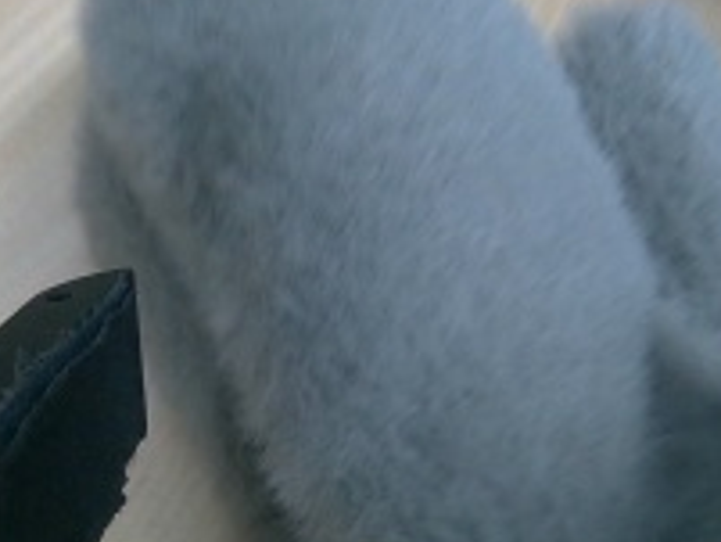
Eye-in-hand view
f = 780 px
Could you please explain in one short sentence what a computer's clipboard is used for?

It temporarily holds copied or cut content so that it can be pasted elsewhere.

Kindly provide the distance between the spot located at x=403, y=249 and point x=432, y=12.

3.8 cm.

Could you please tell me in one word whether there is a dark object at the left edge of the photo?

Yes

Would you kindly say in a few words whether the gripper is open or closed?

Unclear; only one side shows

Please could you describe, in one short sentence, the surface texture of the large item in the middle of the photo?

It looks soft and fuzzy, with short, plush fibres.

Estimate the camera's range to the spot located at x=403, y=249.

10.0 cm.

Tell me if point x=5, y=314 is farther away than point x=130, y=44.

Yes.

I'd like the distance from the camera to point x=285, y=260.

10.4 cm.

